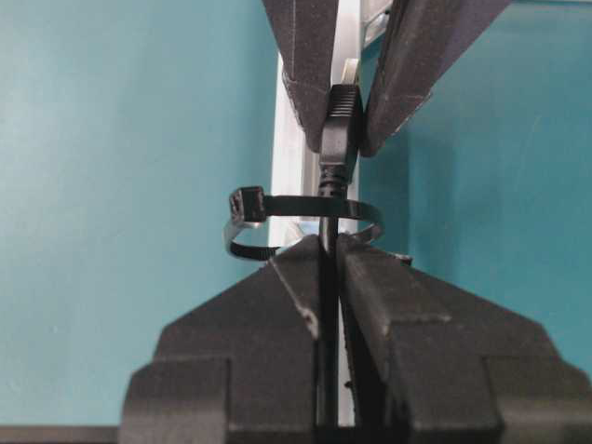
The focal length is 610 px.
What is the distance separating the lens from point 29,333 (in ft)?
0.72

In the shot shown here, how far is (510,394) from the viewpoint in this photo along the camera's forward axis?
0.07m

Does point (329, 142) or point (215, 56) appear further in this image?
point (215, 56)

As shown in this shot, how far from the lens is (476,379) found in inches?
2.91

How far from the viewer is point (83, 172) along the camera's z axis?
9.27 inches

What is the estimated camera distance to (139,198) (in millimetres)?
232

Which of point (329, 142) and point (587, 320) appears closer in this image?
point (329, 142)

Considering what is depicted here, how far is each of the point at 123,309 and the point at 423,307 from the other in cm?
15.5

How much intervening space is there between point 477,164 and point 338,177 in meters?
0.10

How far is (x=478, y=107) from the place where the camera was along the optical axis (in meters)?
0.24

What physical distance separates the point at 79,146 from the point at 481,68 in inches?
6.43

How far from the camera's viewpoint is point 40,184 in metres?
0.23

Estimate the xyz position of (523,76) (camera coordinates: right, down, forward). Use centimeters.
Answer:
(9.1, -5.8, 24.3)

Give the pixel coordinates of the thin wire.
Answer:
(329,276)

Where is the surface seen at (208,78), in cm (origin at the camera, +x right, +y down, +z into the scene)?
(-3.6, -5.8, 24.5)

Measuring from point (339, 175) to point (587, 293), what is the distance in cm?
12.0

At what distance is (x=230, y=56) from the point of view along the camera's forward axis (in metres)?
0.25

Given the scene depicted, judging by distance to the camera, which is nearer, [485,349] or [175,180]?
[485,349]
